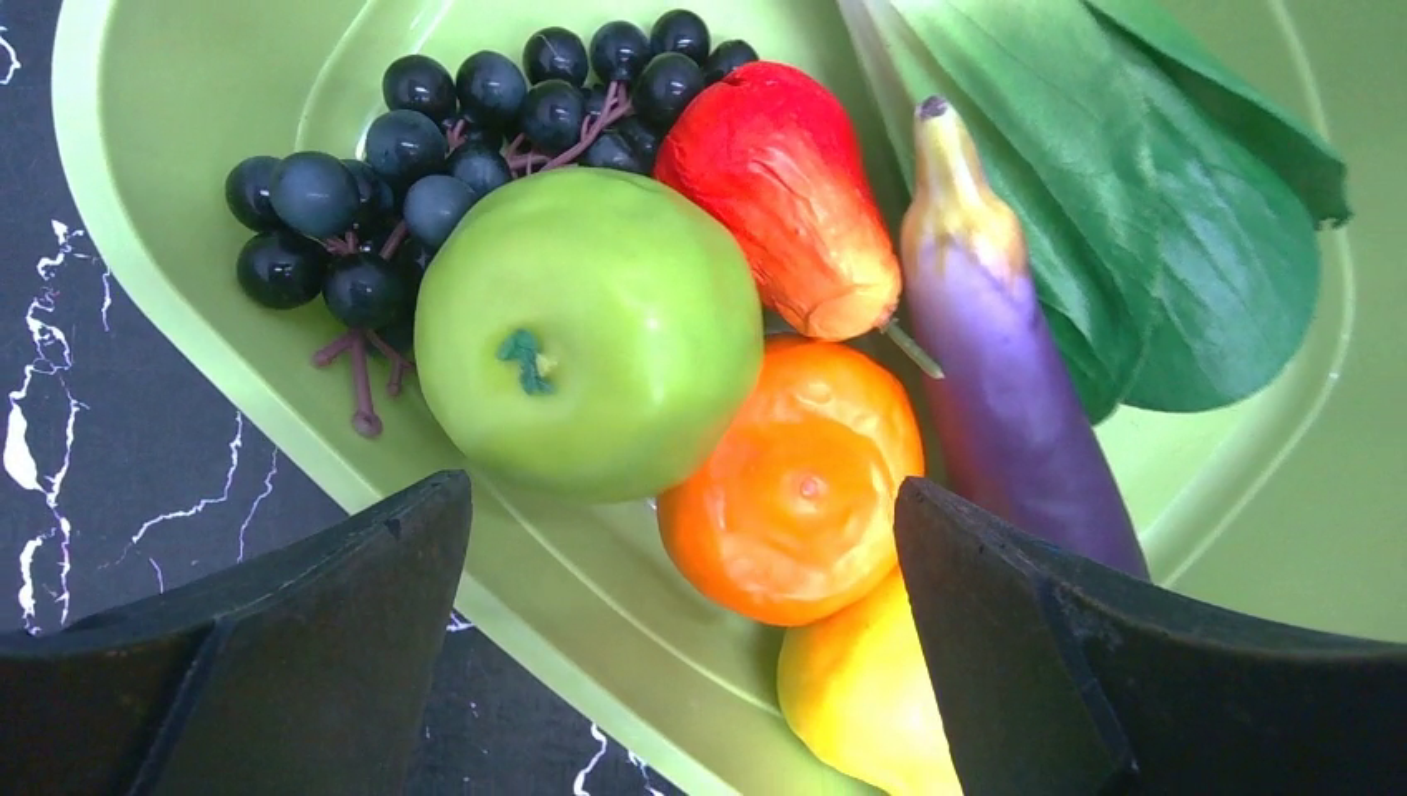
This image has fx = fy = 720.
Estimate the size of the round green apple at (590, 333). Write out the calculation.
True span ~ 7.2 cm
Opposite edges: (422, 287), (755, 380)
Span in pixels = sqrt((755 - 422)**2 + (380 - 287)**2) = 346 px
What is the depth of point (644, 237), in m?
0.14
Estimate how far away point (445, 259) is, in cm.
14.4
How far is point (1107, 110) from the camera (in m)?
0.17
